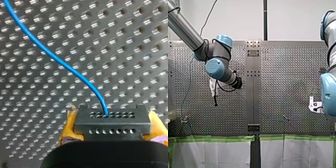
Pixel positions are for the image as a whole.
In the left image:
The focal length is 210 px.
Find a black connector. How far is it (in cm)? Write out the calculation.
Pixel: (112, 125)
Opposite edges: (74, 122), (150, 122)
Size in the image = 150 - 74 = 76 px
Real size ~ 4.0 cm
Depth = focal length * real size / size in the image = 210 * 4.0 / 76 = 11.1 cm
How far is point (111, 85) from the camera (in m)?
0.277
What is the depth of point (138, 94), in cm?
27.7
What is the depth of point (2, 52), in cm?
28.7
